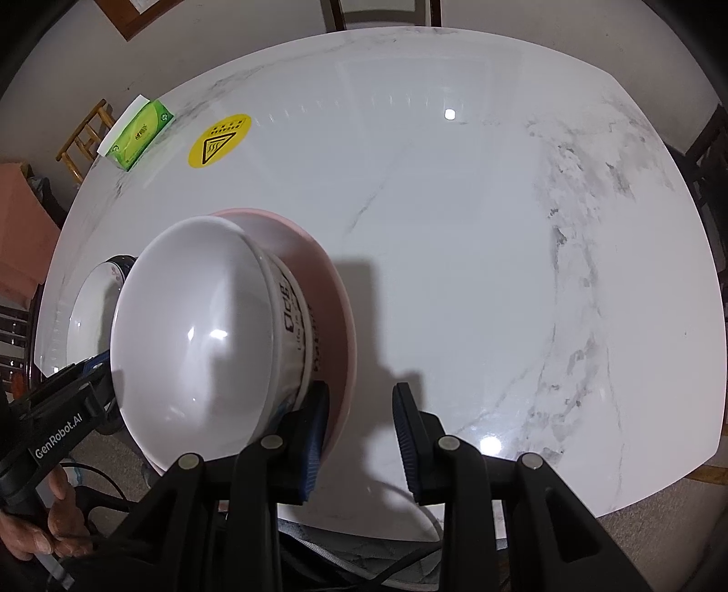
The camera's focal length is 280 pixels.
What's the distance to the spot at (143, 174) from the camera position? 30.2 cm.
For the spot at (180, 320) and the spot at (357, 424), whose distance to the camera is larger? The spot at (357, 424).
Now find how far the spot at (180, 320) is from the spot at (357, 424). 12.8 cm.
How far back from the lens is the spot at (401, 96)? 23.7 cm.
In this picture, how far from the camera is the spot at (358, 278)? 19.6 cm.
